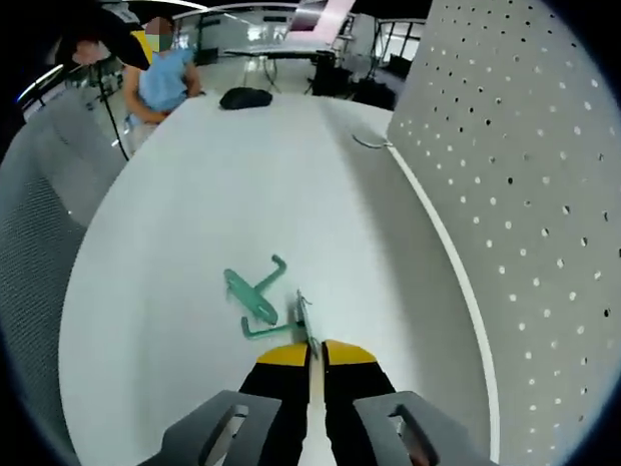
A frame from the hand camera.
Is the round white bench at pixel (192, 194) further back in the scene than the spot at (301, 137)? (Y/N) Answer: N.
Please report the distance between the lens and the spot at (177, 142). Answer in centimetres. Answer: 23.8 centimetres.
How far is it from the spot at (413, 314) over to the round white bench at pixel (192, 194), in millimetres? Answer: That's roughly 220 millimetres.
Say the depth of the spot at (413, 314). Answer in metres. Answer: Roughly 0.140 metres from the viewpoint.
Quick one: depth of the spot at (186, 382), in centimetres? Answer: 8.9 centimetres.
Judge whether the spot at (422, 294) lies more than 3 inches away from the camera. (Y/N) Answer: Y.
